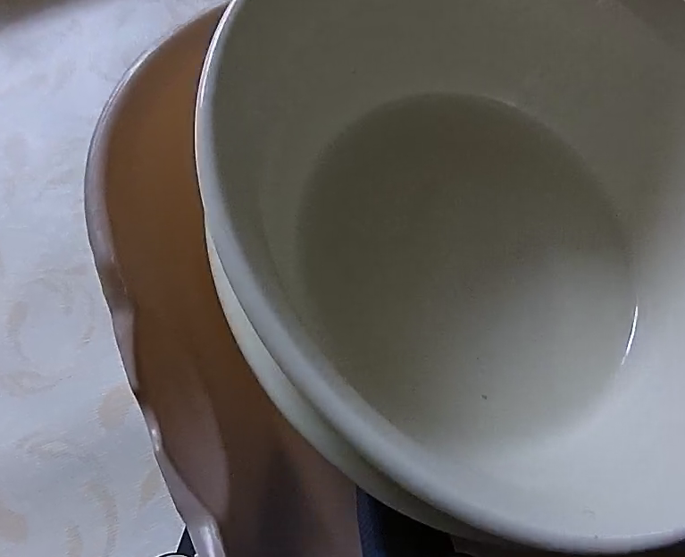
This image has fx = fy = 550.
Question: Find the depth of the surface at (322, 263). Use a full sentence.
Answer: The surface at (322, 263) has a depth from the camera of 0.102 metres.

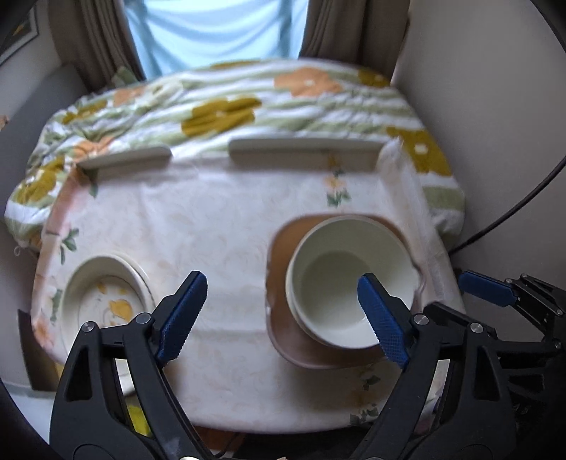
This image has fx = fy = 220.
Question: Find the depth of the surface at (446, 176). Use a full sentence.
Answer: The surface at (446, 176) has a depth from the camera of 0.551 metres.

